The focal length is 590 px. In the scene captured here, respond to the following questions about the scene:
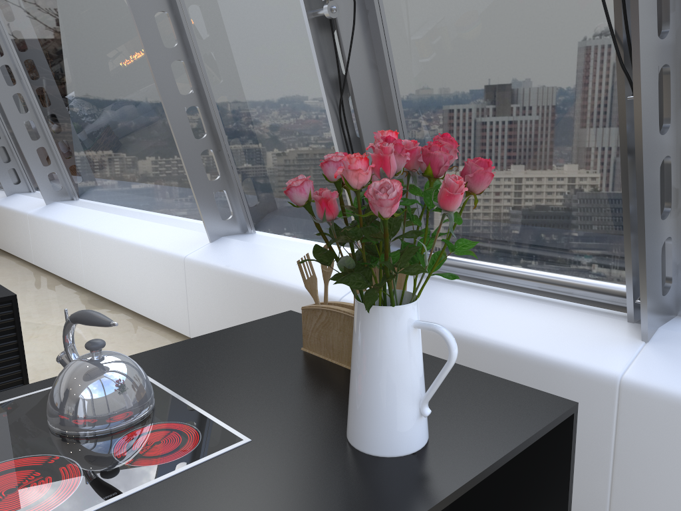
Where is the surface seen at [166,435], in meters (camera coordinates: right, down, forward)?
(-0.35, 0.36, 1.19)

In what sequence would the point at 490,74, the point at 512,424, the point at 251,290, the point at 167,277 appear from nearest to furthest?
the point at 512,424 → the point at 490,74 → the point at 251,290 → the point at 167,277

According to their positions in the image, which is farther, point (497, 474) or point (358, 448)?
point (497, 474)

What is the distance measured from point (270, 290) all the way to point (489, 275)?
126 cm

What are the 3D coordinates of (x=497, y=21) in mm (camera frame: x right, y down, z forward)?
(604, -898, 2265)

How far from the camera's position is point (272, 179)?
3.81m

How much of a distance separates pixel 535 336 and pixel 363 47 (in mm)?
1464

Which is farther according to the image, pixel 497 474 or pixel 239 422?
pixel 497 474

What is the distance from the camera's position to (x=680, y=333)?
206 centimetres

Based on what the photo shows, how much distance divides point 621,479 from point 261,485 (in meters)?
1.50

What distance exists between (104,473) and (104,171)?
5251 mm

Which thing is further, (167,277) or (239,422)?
(167,277)

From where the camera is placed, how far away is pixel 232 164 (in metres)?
4.07

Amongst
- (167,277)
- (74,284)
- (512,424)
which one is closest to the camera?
(512,424)

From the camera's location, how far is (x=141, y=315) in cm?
484

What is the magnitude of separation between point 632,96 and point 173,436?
1.59 metres

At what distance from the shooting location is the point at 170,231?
460 cm

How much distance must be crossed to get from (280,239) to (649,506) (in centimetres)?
271

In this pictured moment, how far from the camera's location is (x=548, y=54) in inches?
85.9

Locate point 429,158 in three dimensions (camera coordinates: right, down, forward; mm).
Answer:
(160, -173, 1057)

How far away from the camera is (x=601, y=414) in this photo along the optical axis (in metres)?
2.01

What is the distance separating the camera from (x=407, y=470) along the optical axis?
1.05 meters

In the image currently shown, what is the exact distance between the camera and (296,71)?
3.20 metres
